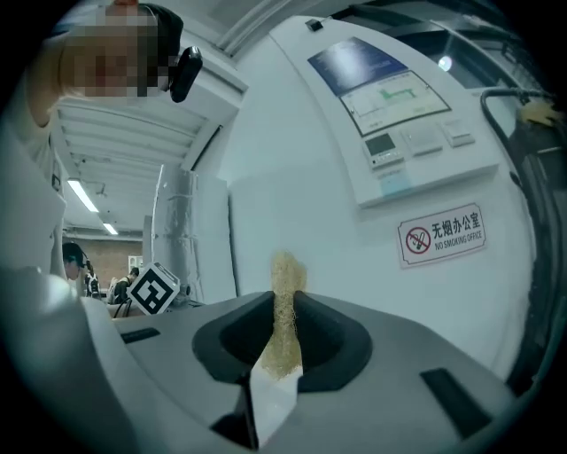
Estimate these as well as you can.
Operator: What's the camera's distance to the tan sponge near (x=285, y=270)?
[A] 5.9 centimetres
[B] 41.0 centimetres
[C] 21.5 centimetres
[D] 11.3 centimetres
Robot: D
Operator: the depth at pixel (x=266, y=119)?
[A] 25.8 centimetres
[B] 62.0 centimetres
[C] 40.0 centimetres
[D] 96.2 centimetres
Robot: B
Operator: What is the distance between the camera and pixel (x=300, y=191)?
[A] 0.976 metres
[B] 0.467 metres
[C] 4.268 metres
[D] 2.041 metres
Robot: B
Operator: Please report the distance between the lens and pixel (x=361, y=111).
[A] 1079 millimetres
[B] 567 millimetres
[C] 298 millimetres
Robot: C
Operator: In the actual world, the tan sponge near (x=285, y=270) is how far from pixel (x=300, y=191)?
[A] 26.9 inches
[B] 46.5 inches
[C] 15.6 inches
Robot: C
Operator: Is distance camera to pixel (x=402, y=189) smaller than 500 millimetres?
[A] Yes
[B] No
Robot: A
